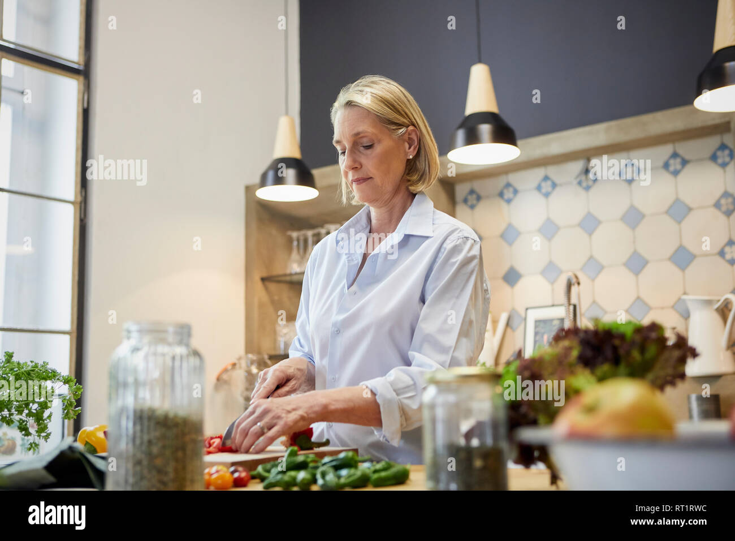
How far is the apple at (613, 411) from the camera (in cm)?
55.1
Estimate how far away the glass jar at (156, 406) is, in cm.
75.1
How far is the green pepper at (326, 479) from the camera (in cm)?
86.4
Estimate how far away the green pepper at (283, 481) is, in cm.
88.5
